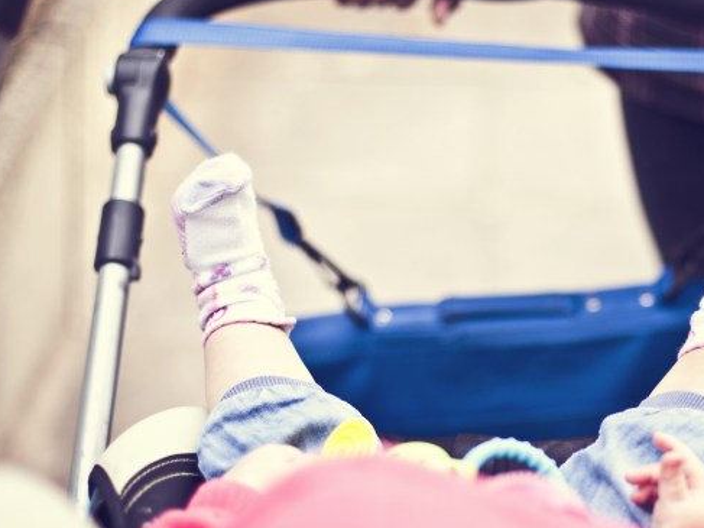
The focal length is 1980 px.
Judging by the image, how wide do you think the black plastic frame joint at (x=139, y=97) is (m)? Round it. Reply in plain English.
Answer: Edge to edge, the black plastic frame joint at (x=139, y=97) spans 0.04 m.
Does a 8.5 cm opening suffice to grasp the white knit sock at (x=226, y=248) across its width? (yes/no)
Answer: yes
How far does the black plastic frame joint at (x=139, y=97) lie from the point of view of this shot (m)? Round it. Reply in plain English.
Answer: The distance from the camera to the black plastic frame joint at (x=139, y=97) is 1.39 m.
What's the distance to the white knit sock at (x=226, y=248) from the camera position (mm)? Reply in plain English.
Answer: The white knit sock at (x=226, y=248) sits 1398 mm from the camera.
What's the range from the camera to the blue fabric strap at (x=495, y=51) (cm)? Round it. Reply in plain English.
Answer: The camera sees the blue fabric strap at (x=495, y=51) at a depth of 137 cm.
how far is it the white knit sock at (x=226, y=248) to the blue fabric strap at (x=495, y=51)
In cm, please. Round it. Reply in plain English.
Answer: A straight line from the white knit sock at (x=226, y=248) to the blue fabric strap at (x=495, y=51) would be 24 cm long.
